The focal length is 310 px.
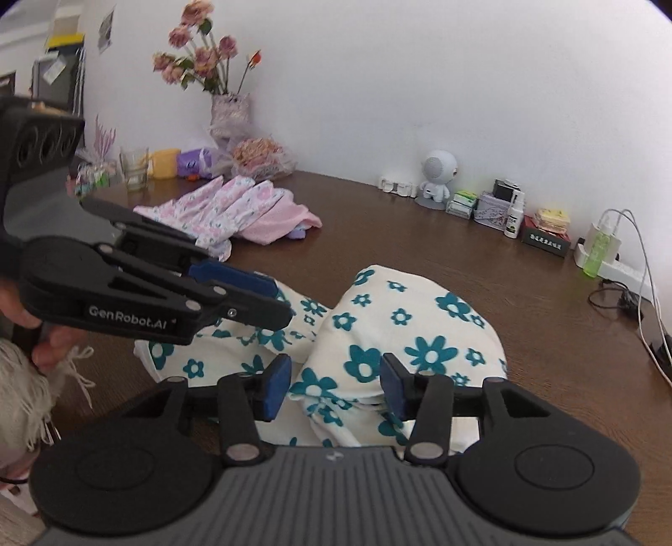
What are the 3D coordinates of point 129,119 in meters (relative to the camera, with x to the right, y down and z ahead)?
(-1.230, -0.992, 1.376)

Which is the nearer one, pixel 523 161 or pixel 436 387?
pixel 436 387

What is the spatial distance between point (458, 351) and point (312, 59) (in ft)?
2.85

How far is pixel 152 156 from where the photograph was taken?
75.7 centimetres

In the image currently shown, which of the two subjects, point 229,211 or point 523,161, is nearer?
point 229,211

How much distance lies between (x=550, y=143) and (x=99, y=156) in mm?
2675

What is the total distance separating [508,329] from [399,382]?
0.883 feet

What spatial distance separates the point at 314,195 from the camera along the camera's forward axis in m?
0.67

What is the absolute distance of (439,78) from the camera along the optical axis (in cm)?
58.0

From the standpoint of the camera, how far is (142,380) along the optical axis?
0.21 metres

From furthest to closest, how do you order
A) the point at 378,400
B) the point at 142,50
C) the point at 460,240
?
the point at 142,50
the point at 460,240
the point at 378,400

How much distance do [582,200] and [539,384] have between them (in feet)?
1.74

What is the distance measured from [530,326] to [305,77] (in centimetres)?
83.9

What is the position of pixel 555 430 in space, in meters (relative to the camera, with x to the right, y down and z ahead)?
(0.049, 0.033, 0.052)

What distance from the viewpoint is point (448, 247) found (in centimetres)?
48.7

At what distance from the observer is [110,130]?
5.143 feet

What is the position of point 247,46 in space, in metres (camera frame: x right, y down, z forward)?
(-0.293, -0.793, 0.788)

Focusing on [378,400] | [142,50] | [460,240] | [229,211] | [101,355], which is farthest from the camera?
[142,50]

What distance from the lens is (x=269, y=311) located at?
0.538 feet

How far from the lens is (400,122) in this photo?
68.3cm

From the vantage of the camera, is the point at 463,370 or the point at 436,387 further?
the point at 463,370

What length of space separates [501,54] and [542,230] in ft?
1.31

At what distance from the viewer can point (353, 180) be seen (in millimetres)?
816
